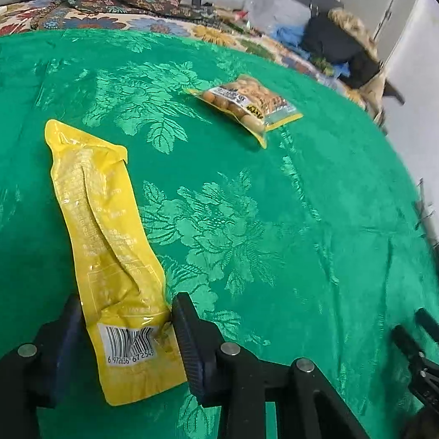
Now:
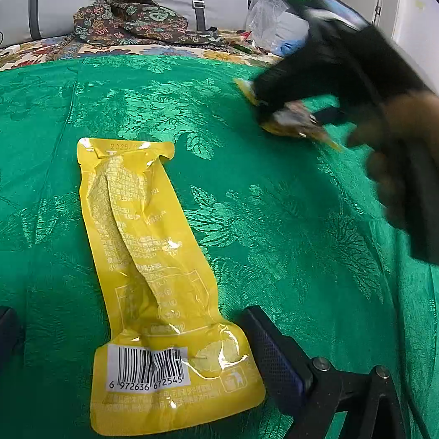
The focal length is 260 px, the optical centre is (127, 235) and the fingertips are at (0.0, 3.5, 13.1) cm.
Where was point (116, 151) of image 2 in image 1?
[78, 141]
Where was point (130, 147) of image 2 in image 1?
[90, 142]
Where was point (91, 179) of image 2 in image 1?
[57, 164]
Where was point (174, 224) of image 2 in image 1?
[130, 222]
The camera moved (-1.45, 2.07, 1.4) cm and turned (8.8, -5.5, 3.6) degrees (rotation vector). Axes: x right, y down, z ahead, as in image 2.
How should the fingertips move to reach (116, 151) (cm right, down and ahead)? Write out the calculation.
In image 1: (78, 141)
Lens distortion: small
With the camera's turn undone = (78, 141) rotated by (-8.8, 5.5, -3.6) degrees = (101, 187)
Shift in y = 187 - 151 = 36 px
Pixels from centre = 187 - 235 = -48 px
Depth = (focal length * move down - pixels from centre * move ahead) / shift = (260 * 2.07 - (-48) * 1.4) / 36 = (538.2 - (-67.2)) / 36 = 605.4 / 36 = 16.8 cm
Right of the camera ~ -0.7 cm
Down from the camera ~ -5.6 cm
Offset = (right, down, depth) - fingertips = (-0.7, -5.6, 16.8) - (0.0, 3.5, 13.1) = (-0.7, -9.1, 3.7) cm
Between the fingers? no
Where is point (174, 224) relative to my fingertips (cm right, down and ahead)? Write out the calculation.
In image 1: (130, 222)
Lens distortion: small
With the camera's turn undone = (130, 222) rotated by (-8.8, 5.5, -3.6) degrees = (156, 261)
Shift in y = 261 - 224 = 37 px
Pixels from centre = 261 - 235 = 26 px
Depth = (focal length * move down - pixels from centre * move ahead) / shift = (260 * 2.07 - 26 * 1.4) / 37 = (538.2 - 36.4) / 37 = 501.8 / 37 = 13.6 cm
Right of the camera = (x - centre x) * depth / focal length = (174 - 127) * 13.6 / 260 = 2.5 cm
Down from the camera = (y - centre y) * depth / focal length = (224 - 235) * 13.6 / 260 = -0.6 cm
Offset = (right, down, depth) - fingertips = (2.5, -0.6, 13.6) - (0.0, 3.5, 13.1) = (2.5, -4.1, 0.5) cm
Between the fingers? no
